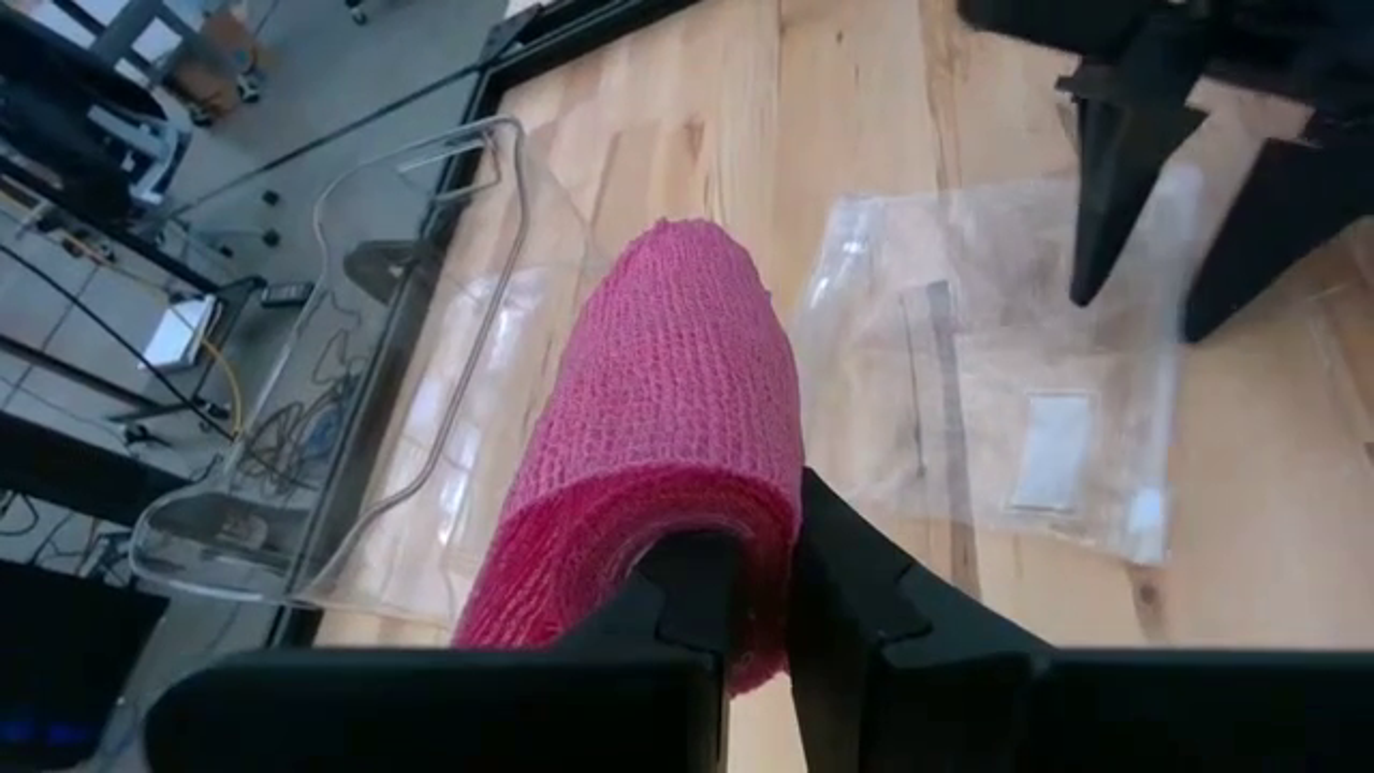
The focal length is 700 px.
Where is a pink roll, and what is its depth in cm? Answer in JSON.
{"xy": [666, 443], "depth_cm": 8.5}
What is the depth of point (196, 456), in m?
2.274
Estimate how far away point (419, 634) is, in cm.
36.0
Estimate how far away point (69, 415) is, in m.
2.420
